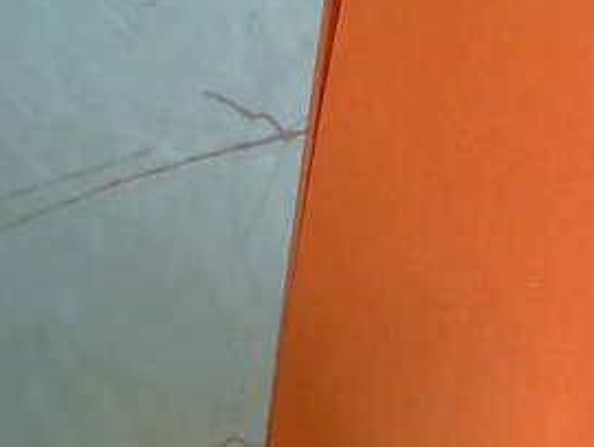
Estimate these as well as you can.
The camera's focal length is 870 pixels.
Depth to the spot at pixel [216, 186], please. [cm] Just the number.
7.5

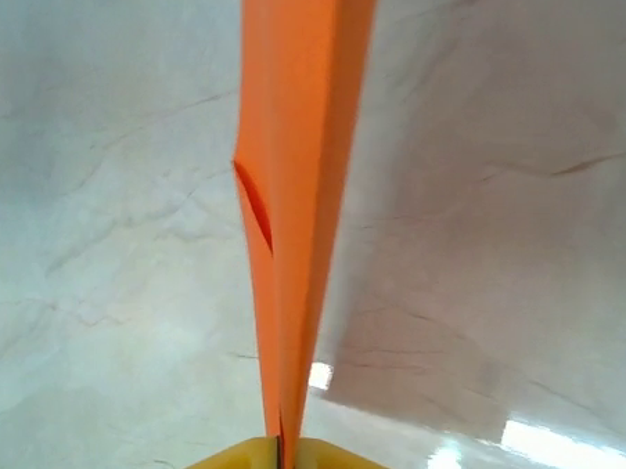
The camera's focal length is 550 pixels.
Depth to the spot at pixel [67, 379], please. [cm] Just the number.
27.4

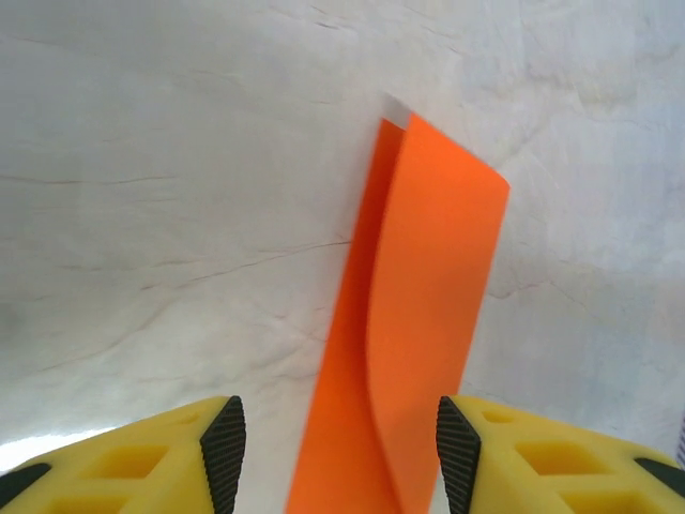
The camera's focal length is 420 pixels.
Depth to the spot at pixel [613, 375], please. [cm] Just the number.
36.2

